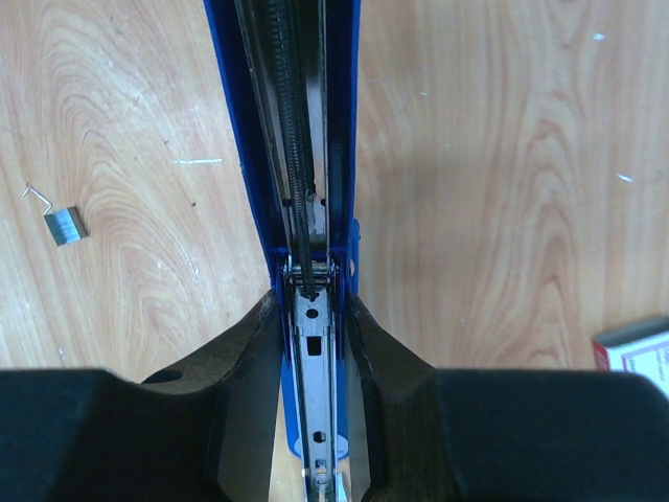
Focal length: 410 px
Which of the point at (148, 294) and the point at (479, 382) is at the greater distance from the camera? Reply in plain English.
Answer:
Checking the point at (148, 294) against the point at (479, 382), the farther from the camera turns out to be the point at (148, 294).
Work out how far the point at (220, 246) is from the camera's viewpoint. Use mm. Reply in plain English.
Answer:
The camera's distance to the point at (220, 246) comes out to 199 mm.
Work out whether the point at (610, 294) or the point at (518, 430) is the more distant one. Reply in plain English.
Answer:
Of the point at (610, 294) and the point at (518, 430), the more remote from the camera is the point at (610, 294).
